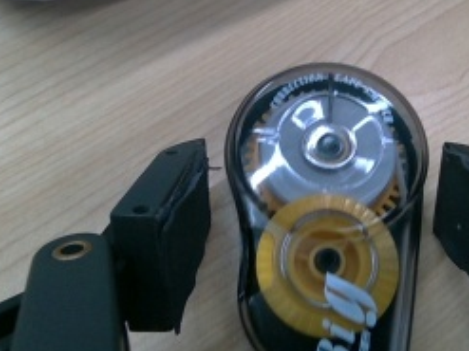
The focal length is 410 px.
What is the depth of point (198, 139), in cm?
11.7
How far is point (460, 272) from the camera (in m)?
0.10
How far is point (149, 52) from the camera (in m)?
0.13
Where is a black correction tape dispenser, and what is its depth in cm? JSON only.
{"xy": [325, 152], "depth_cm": 9.9}
